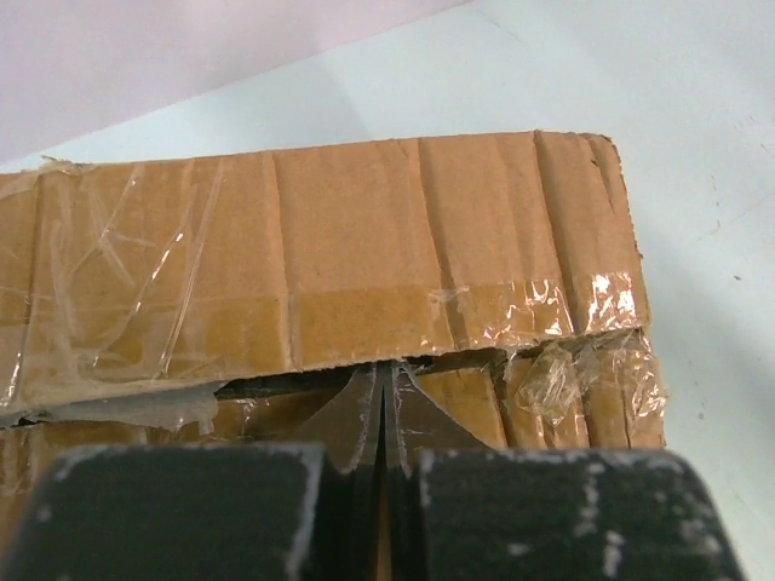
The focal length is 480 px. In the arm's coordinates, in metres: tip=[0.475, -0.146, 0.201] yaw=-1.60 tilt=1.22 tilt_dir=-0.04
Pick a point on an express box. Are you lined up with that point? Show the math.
Express box: pixel (363, 230)
Where the gripper would land if lowered vertically: (378, 356)
Gap right in the image ≈ -0.005 m
Gap up in the image ≈ 0.029 m
Image right, in the arm's axes = (cos(yaw), sin(yaw)) = (cos(-1.60), sin(-1.60)) = (-0.029, -1.000)
Image up, in the arm's axes = (-sin(yaw), cos(yaw)) = (1.000, -0.029)
Move = gap right * image right + gap up * image up = -0.005 * (-0.029, -1.000) + 0.029 * (1.000, -0.029) = (0.029, 0.004) m
New position = tip + move = (0.475, -0.146) + (0.029, 0.004) = (0.504, -0.142) m
Distance to move = sqrt(0.029^2 + 0.004^2) = 0.029 m
Lined up (within 0.02 m)? 0.029 >= 0.02, so no
